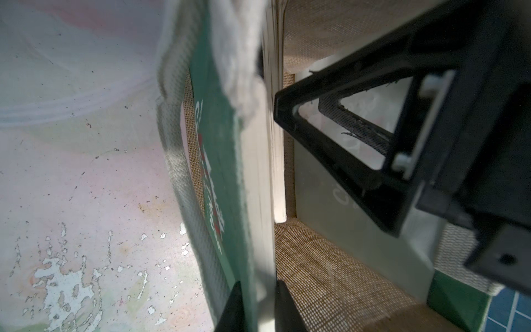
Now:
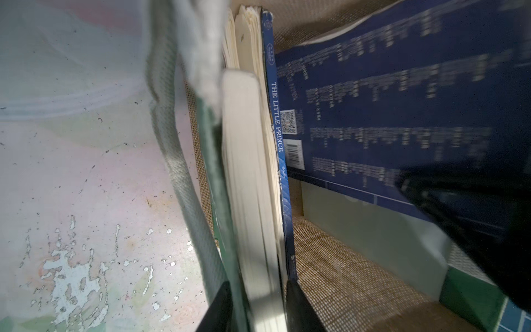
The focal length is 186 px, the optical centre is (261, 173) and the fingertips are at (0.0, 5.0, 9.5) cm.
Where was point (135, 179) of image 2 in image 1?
[127, 184]
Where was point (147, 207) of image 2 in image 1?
[139, 213]
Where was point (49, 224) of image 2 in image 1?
[39, 232]
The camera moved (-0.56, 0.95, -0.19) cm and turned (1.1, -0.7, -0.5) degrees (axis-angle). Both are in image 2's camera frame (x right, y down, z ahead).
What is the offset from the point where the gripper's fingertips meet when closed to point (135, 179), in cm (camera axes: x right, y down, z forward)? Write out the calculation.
In image 1: (127, 184)
Lens distortion: small
With the camera's turn undone = (127, 184) rotated by (-1.1, 0.7, 0.5) degrees = (130, 186)
Parallax in y = 186 − 179 = 7 px, too small to triangulate
Estimated depth ≈ 23.9 cm
Right of the camera = (x − centre x) × depth / focal length = (135 − 261) × 23.9 / 186 = -16.2 cm
Down from the camera = (y − centre y) × depth / focal length = (179 − 173) × 23.9 / 186 = 0.8 cm
Offset = (right, down, depth) − fingertips = (-16.2, 0.8, 23.9) − (0.0, 5.0, 9.5) = (-16.2, -4.2, 14.4) cm
Would closing now pinch that exact spot? no
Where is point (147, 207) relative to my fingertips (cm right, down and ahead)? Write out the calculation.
In image 1: (139, 213)
Lens distortion: small
With the camera's turn undone = (139, 213) rotated by (-1.1, 0.7, 0.5) degrees = (141, 215)
Parallax in y = 215 − 207 = 8 px, too small to triangulate
Estimated depth ≈ 25.0 cm
Right of the camera ≈ -15.3 cm
Down from the camera ≈ 4.4 cm
Offset = (right, down, depth) − fingertips = (-15.3, 4.4, 25.0) − (0.0, 5.0, 9.5) = (-15.3, -0.6, 15.5) cm
Would closing now pinch that exact spot? no
